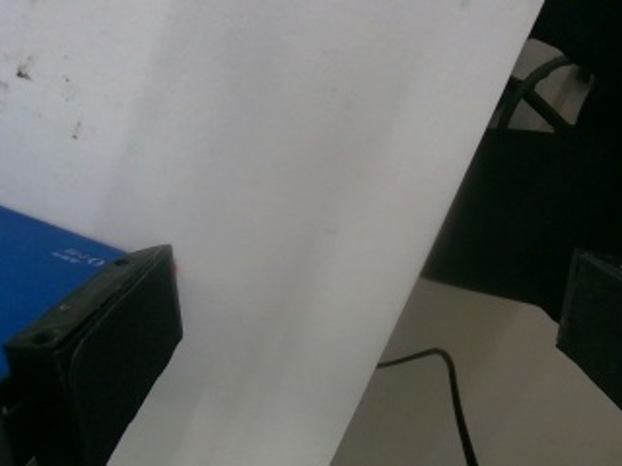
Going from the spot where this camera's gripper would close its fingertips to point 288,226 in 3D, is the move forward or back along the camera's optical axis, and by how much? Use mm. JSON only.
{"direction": "forward", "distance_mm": 142}

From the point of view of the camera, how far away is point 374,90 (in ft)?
0.777

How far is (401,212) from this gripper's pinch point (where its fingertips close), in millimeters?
145

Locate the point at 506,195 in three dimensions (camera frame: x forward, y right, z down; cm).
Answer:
(36.8, 17.4, -3.4)

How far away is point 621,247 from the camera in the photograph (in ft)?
1.115

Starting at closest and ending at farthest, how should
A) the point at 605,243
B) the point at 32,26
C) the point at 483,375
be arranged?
the point at 32,26 < the point at 605,243 < the point at 483,375

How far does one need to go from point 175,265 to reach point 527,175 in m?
0.303

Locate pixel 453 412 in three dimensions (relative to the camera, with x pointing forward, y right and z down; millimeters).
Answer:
(975, 336, 422)

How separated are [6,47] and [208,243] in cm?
15.5

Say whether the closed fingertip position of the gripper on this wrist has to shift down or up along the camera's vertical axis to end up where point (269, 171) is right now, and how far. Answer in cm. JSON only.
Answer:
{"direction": "up", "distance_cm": 4.3}

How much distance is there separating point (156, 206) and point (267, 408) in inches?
5.87

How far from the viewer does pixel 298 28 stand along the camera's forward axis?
232mm

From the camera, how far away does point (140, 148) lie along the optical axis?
0.249 metres

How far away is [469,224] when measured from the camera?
0.375 meters

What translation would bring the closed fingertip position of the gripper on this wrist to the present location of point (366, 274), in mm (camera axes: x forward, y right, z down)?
(146, 21, 18)

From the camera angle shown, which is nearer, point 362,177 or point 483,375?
point 362,177

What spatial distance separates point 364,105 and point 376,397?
0.864m

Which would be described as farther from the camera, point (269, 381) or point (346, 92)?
point (269, 381)

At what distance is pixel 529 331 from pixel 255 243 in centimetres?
87.8

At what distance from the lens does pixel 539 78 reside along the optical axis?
2.223ft

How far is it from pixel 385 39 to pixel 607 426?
1158 mm

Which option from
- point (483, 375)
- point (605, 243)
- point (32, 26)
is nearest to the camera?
point (32, 26)

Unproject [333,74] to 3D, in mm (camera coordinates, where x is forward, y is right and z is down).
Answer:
(236, 13, -89)

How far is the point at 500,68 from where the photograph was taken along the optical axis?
23.2cm

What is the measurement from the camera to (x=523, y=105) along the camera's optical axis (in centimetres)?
74.8

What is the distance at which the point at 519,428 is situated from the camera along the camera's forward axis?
0.988 m

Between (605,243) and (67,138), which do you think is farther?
(605,243)
